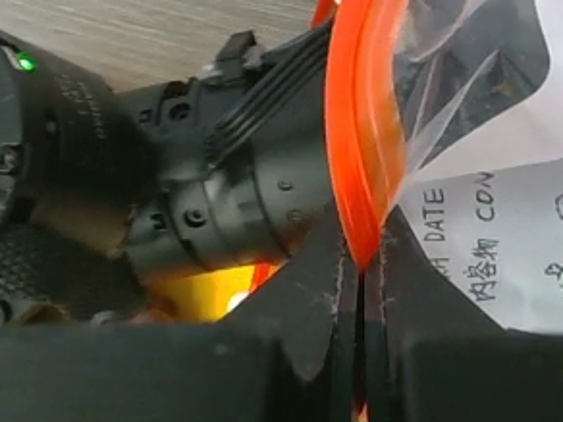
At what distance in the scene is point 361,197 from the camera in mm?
114

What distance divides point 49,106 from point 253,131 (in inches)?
2.15

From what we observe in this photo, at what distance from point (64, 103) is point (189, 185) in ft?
0.149

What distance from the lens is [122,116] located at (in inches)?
7.02

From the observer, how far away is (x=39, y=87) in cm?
14.6

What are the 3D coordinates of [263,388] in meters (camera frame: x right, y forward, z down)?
(-0.001, 0.041, 0.009)

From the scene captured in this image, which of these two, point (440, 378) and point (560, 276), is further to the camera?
point (560, 276)

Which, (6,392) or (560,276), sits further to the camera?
(560,276)

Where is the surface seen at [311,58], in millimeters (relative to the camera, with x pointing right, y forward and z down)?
(8, 188, -38)

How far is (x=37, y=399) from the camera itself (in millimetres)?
36

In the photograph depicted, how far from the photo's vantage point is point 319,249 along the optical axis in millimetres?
112

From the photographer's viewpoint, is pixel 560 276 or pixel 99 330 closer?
pixel 99 330

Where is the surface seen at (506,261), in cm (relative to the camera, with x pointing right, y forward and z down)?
(4.8, 15.8, 1.1)

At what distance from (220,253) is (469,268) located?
2.68 inches

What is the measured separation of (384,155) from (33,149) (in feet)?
0.208

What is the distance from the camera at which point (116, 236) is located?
17.7 centimetres

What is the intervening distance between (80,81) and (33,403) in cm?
13.7

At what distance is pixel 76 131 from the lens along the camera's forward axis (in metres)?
0.154

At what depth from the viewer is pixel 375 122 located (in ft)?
0.399

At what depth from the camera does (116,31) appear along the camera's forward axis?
40.2 centimetres

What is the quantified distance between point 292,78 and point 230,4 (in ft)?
0.624
